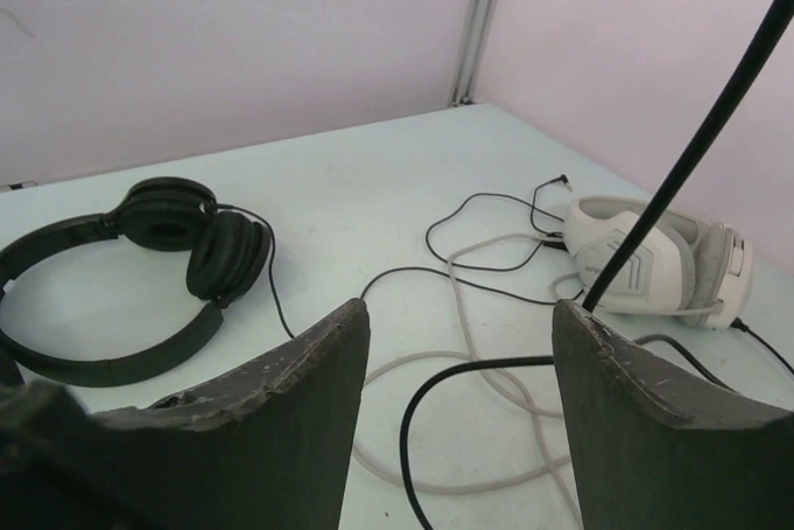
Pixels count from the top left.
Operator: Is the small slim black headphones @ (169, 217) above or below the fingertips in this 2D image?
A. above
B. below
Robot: A
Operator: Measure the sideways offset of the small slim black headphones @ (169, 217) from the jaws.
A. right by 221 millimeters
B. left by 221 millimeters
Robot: B
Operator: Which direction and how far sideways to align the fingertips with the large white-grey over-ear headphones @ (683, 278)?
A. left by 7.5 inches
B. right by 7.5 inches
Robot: B
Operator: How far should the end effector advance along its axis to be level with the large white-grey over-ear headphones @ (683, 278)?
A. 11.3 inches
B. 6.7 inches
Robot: B
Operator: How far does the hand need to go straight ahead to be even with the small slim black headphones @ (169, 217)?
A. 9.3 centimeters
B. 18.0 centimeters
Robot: B
